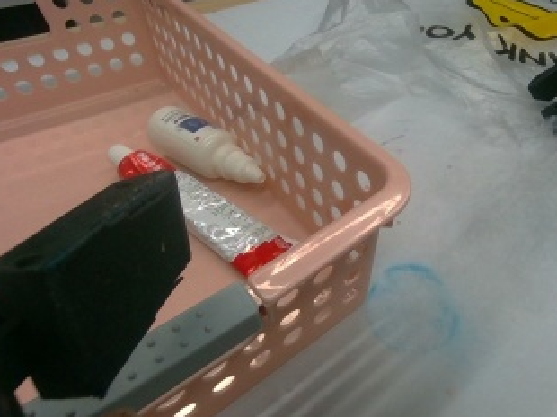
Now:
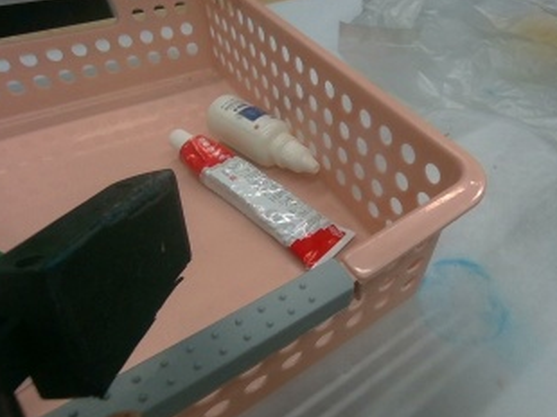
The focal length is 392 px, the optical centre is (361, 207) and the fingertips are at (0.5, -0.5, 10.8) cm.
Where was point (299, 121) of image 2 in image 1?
[242, 131]
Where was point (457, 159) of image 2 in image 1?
[382, 165]
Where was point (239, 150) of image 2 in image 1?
[183, 163]
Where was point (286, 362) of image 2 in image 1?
[219, 386]
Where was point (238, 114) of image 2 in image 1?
[178, 126]
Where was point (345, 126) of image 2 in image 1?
[282, 135]
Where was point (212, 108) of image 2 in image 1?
[153, 121]
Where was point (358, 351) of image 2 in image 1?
[303, 367]
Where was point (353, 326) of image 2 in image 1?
[292, 343]
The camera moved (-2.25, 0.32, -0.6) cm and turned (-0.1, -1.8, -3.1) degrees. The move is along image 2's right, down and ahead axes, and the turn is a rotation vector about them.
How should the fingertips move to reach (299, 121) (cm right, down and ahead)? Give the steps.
Match in image 1: (242, 131)
Lens distortion: small
With the camera's turn undone = (242, 131) rotated by (0.1, 1.8, 3.1) degrees = (260, 125)
Shift in x = 260 - 299 = -39 px
Pixels from centre = 260 - 361 = -101 px
Depth = (focal length × move right - pixels from centre × move ahead) / shift = (392 × (-2.25) - (-101) × (-0.6)) / (-39) = (-882 - 60.6) / (-39) = -942.6 / (-39) = 24.2 cm
Right of the camera = (x - centre x) × depth / focal length = (299 - 361) × 24.2 / 392 = -3.8 cm
Down from the camera = (y - centre y) × depth / focal length = (121 - 207) × 24.2 / 392 = -5.3 cm
From the fingertips = (right, down, depth) - fingertips = (-3.8, -5.3, 24.2) - (0.5, -0.5, 10.8) = (-4.3, -4.8, 13.4) cm
Is that point where the fingertips would close? no
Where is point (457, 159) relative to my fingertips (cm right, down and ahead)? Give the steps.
Match in image 1: (382, 165)
Lens distortion: small
With the camera's turn undone = (382, 165) rotated by (0.1, 1.8, 3.1) degrees = (397, 166)
Shift in x = 397 - 457 = -60 px
Pixels from centre = 397 - 361 = 36 px
Depth = (focal length × move right - pixels from centre × move ahead) / shift = (392 × (-2.25) - 36 × (-0.6)) / (-60) = (-882 - (-21.6)) / (-60) = -860.4 / (-60) = 14.3 cm
Right of the camera = (x - centre x) × depth / focal length = (457 - 361) × 14.3 / 392 = 3.5 cm
Down from the camera = (y - centre y) × depth / focal length = (159 - 207) × 14.3 / 392 = -1.8 cm
From the fingertips = (right, down, depth) - fingertips = (3.5, -1.8, 14.3) - (0.5, -0.5, 10.8) = (3.0, -1.3, 3.5) cm
Is that point where the fingertips would close? no
